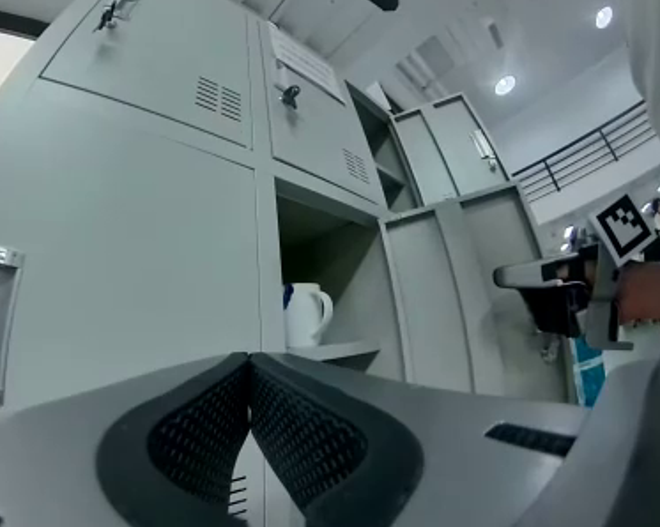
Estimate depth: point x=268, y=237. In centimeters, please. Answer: 28.8 centimeters.
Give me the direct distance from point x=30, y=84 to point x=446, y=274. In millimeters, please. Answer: 601 millimeters.
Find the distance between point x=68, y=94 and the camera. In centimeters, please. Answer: 13.8 centimeters.
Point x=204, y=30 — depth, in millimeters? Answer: 307 millimeters.
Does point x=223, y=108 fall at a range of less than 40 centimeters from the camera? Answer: Yes.
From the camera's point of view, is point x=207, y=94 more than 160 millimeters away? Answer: Yes.
